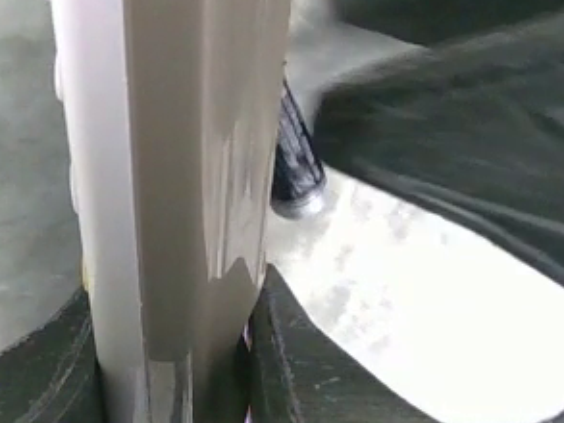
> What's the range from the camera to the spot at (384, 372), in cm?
21.4 cm.
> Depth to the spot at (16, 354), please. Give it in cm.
9.3 cm.
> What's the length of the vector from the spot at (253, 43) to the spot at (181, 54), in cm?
1.3 cm.
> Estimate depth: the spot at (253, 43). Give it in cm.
7.1 cm.
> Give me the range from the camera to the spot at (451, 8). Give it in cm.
14.7 cm.
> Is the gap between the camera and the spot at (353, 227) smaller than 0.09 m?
No.
